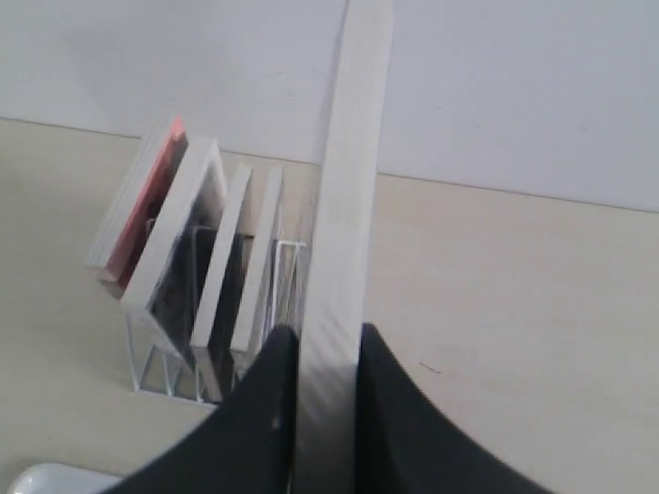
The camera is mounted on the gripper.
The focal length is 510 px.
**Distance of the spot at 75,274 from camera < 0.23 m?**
no

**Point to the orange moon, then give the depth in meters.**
No orange moon in view, so I can't say.

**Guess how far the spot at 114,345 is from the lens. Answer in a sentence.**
The distance between the lens and the spot at 114,345 is 0.532 m.

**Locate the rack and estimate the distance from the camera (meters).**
166,366, 0.514 m

